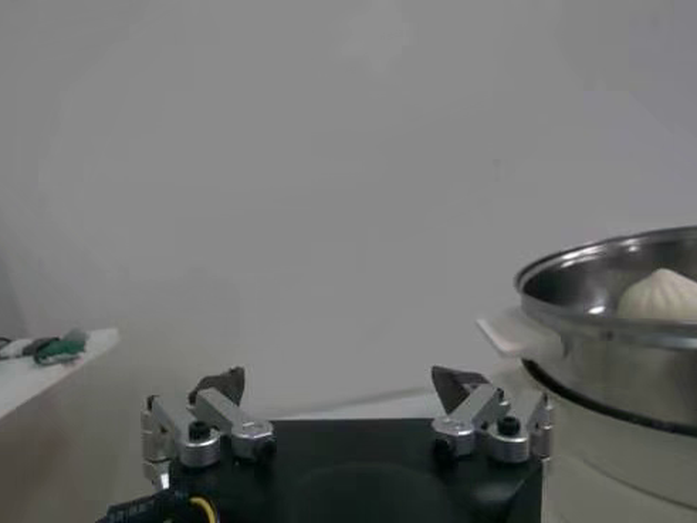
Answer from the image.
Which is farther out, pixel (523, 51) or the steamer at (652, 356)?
Looks like pixel (523, 51).
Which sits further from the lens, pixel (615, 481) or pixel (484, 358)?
pixel (484, 358)
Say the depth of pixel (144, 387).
It's about 76.1cm away.
